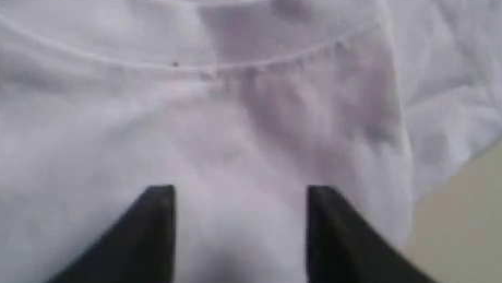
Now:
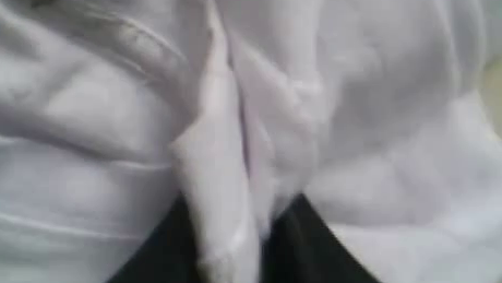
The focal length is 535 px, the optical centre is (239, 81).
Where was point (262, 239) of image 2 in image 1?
moved
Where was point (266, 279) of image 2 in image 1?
moved
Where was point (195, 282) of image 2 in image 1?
on the gripper
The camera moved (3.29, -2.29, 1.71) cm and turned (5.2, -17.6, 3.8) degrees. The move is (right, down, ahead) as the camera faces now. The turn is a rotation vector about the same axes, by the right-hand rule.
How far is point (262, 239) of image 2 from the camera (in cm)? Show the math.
Match in image 1: it moved, so can't triangulate
Depth ~ 10.7 cm
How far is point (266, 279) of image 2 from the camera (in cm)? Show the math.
Match in image 1: it moved, so can't triangulate
Depth ~ 10.4 cm
